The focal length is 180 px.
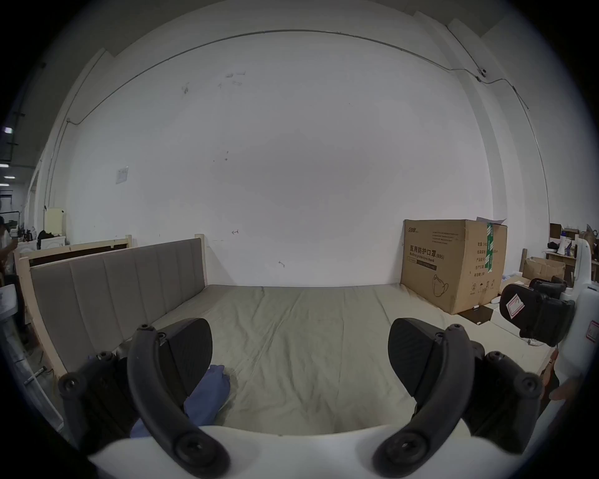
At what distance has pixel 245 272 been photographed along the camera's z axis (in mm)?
1224

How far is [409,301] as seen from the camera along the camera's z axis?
890 mm

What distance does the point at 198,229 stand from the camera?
1188 mm

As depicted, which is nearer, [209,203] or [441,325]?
[441,325]

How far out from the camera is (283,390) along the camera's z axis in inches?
14.22

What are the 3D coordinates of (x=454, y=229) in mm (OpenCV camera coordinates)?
(803, -54, 695)

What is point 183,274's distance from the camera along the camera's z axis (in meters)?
0.896

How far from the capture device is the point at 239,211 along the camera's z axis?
46.71 inches

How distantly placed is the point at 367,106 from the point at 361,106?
0.171 feet

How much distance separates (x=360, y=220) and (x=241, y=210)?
0.835 metres

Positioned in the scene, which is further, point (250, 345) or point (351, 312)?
point (351, 312)

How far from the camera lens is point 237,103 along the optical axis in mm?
1104

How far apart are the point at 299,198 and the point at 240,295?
74.6 cm

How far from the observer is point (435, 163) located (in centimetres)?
115.9

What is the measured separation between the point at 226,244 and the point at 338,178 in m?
0.919

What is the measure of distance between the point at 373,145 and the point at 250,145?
919mm

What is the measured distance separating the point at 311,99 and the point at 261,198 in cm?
89.9

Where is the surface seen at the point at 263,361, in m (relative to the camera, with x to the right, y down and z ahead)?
(-0.115, 0.390, 0.476)

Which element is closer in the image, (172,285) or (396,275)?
(172,285)

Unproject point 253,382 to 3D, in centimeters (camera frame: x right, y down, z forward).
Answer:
(-12.8, 39.7, 38.2)

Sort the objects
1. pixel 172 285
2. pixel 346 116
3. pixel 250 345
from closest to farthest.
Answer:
1. pixel 250 345
2. pixel 172 285
3. pixel 346 116

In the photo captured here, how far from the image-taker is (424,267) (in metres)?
0.958

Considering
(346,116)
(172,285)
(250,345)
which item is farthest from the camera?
(346,116)
